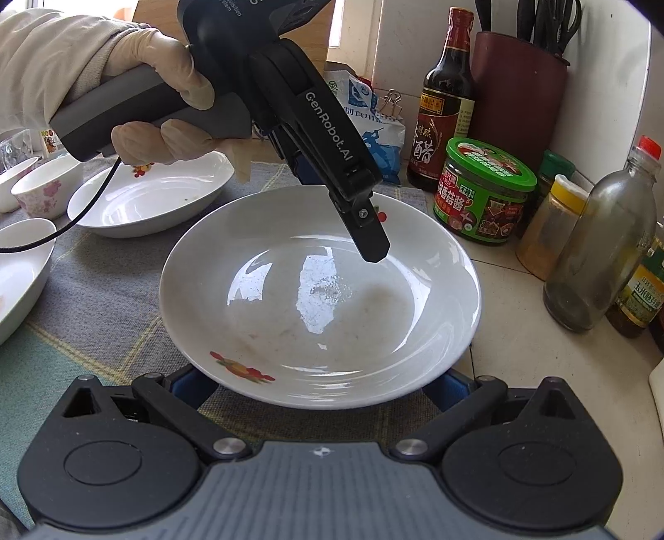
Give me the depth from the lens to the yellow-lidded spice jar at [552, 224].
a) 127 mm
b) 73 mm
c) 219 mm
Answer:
c)
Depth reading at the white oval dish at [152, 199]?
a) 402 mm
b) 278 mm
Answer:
b)
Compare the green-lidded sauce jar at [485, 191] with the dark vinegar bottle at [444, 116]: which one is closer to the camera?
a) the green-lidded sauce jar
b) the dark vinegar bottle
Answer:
a)
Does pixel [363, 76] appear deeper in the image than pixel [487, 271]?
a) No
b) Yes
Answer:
b)
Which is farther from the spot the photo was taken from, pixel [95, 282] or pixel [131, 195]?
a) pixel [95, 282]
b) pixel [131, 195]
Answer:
b)
